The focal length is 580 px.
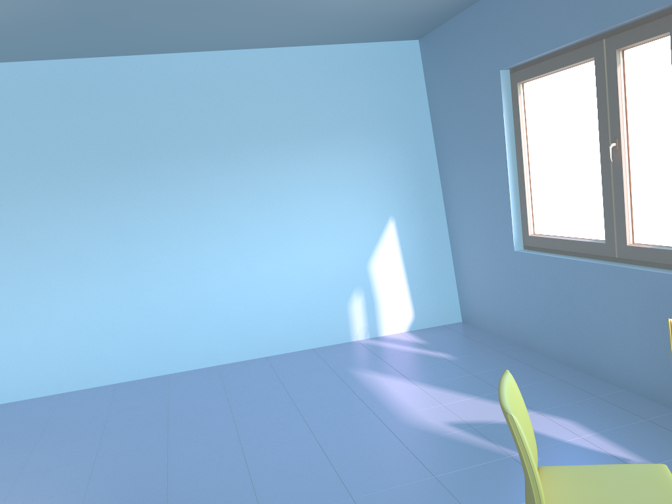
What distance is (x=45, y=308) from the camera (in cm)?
436

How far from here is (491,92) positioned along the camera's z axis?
13.6 ft

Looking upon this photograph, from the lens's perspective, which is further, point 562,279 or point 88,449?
point 562,279

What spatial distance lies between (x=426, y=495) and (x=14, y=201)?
3558 millimetres

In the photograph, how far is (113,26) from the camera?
374 cm

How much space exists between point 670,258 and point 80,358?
158 inches

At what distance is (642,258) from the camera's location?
3.10 meters

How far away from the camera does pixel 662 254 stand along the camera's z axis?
2970mm

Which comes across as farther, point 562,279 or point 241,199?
point 241,199

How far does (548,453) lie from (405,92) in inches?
132

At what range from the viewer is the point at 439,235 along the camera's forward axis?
16.8 ft

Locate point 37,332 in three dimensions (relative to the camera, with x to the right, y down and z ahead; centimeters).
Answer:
(-224, 60, 437)

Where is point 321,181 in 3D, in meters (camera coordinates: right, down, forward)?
(-0.12, -0.59, 4.86)

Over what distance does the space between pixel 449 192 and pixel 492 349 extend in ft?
4.70

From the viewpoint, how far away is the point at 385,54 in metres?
5.06

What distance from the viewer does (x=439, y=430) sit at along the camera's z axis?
10.1ft

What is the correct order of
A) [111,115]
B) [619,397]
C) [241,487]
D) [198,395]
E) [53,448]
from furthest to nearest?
[111,115]
[198,395]
[53,448]
[619,397]
[241,487]

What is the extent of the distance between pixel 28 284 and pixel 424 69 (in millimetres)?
3667

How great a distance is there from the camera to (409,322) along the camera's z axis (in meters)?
5.02

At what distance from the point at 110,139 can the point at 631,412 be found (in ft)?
12.9

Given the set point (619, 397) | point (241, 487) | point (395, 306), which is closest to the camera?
point (241, 487)

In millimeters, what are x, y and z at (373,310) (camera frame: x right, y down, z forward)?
(320, 493, 4938)

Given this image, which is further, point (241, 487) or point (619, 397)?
point (619, 397)
